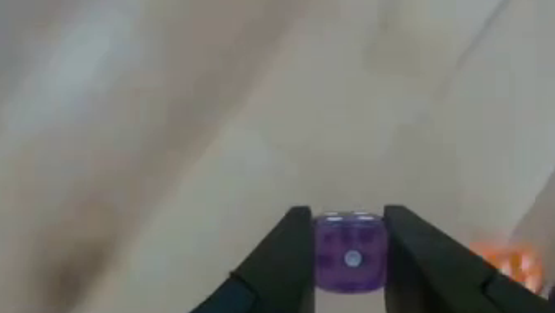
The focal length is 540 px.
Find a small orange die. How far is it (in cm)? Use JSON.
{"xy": [516, 261], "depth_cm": 14.3}
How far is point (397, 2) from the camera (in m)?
0.154
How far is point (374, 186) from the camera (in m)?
0.152
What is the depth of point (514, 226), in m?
0.157
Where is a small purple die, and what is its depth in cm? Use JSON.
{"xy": [351, 236], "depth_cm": 9.9}
